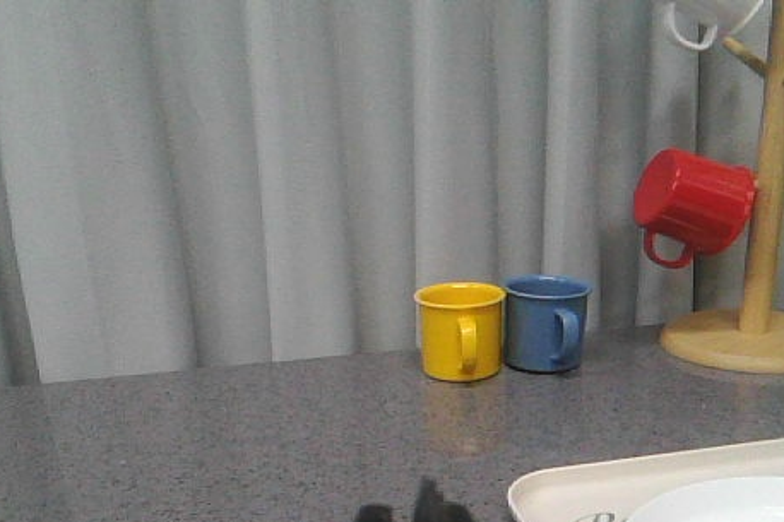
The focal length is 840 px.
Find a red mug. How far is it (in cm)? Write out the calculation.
Pixel: (692, 197)
Edge pixels: (635, 198), (743, 227)
Size in pixels = sqrt((743 - 635)**2 + (227 - 198)**2) = 112 px
Actual size ~ 9.0 cm
Depth = focal length * actual size / size in pixels = 840 * 9.0 / 112 = 67.5 cm
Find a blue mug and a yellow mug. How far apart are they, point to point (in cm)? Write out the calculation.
Blue mug: at (546, 307), depth ~ 67.9 cm
Yellow mug: at (459, 312), depth ~ 66.5 cm
Gap in the image plane ~ 7.2 cm
Depth gap = 67.9 - 66.5 = 1.4 cm
Straight-line distance = sqrt(gap in the image plane**2 + depth gap**2) = sqrt(7.2**2 + 1.4**2) = 7.3 cm
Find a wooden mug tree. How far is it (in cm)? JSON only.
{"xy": [755, 338], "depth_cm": 73.2}
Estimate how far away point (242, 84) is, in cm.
69.8
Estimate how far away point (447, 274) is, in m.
0.765
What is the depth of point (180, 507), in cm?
51.1
